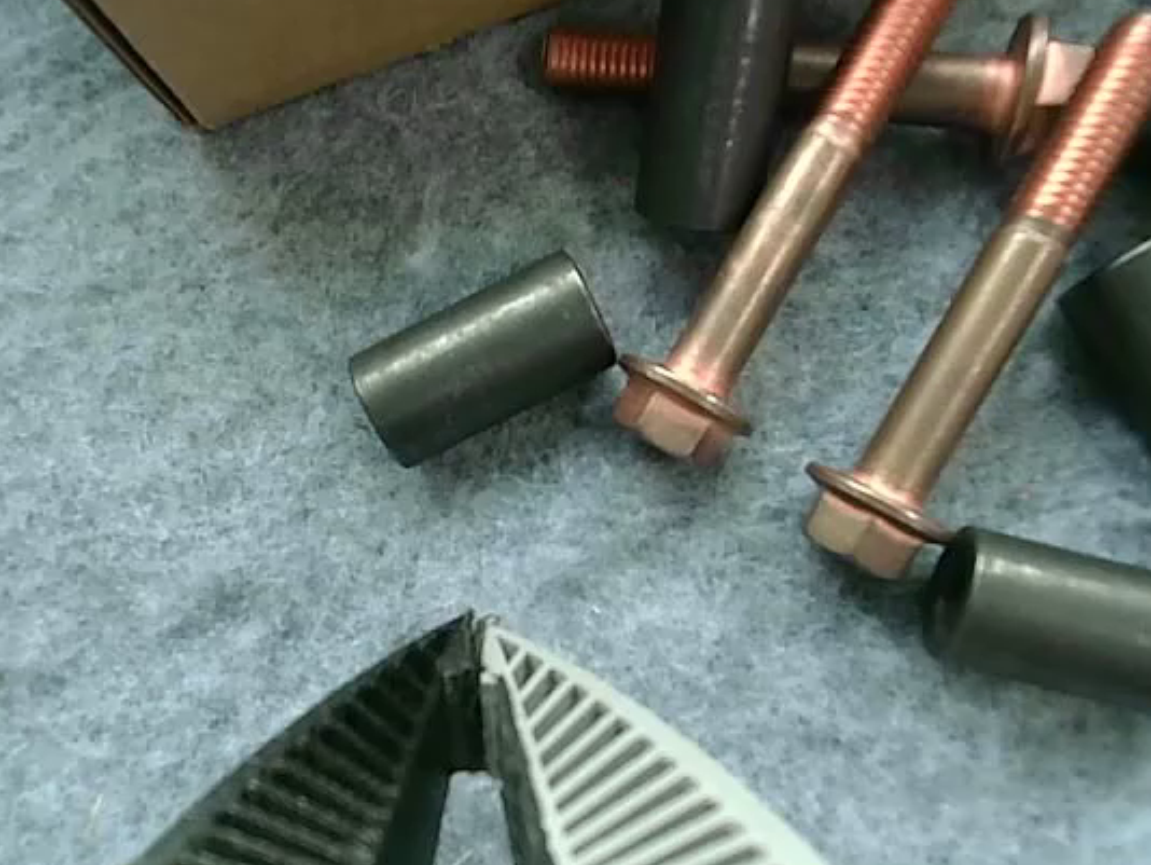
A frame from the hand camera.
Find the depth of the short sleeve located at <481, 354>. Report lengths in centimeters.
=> I'd say 13.0 centimeters.
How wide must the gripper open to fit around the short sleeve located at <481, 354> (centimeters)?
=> My estimate is 1.7 centimeters.
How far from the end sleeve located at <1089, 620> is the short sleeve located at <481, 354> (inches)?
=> Around 3.2 inches.
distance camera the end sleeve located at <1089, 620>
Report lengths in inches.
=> Approximately 4.6 inches.
